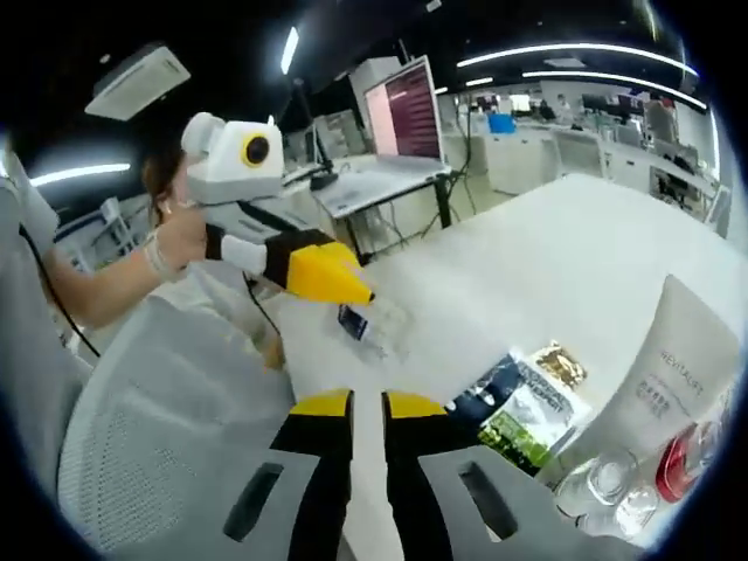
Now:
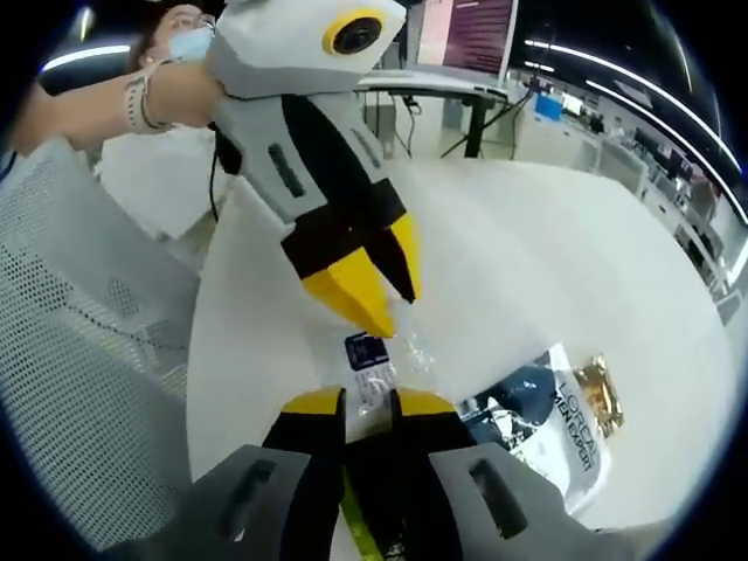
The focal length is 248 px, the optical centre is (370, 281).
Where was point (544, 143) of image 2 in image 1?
[509, 160]
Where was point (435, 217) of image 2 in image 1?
[423, 293]
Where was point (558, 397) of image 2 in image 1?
[522, 376]
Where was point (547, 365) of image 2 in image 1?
[509, 362]
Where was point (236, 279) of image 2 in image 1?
[312, 367]
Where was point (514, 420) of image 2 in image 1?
[494, 394]
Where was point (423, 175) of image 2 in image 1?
[409, 259]
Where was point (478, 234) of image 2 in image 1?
[454, 294]
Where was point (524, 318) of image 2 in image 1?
[491, 338]
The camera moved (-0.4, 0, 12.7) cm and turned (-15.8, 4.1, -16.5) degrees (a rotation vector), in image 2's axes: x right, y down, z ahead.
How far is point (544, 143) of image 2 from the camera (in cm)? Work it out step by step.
In image 1: (509, 160)
Lens distortion: too large to triangulate
Depth ≈ 175.3 cm
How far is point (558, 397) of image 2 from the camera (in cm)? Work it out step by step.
In image 1: (522, 376)
Lens distortion: too large to triangulate
Depth ≈ 10.7 cm
